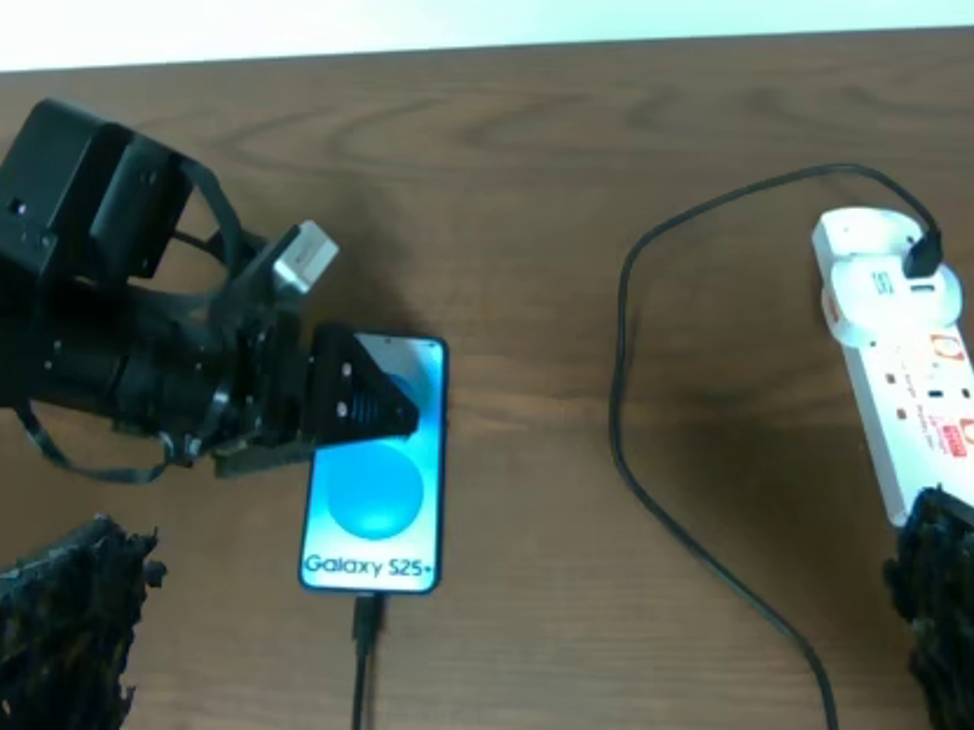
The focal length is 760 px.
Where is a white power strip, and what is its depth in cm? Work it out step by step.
Location: (916, 389)
Edges: (852, 379), (964, 346)
Span in the image = √((964 - 852)² + (379 - 346)²) = 117 px
Real span ≈ 6.8 cm
Depth = focal length · real span / span in the image = 760 · 6.8 / 117 = 44.2 cm
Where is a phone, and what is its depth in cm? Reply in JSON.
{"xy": [371, 551], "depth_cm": 42.8}
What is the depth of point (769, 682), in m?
0.38
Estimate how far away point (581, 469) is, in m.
0.45
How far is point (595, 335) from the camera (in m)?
0.50
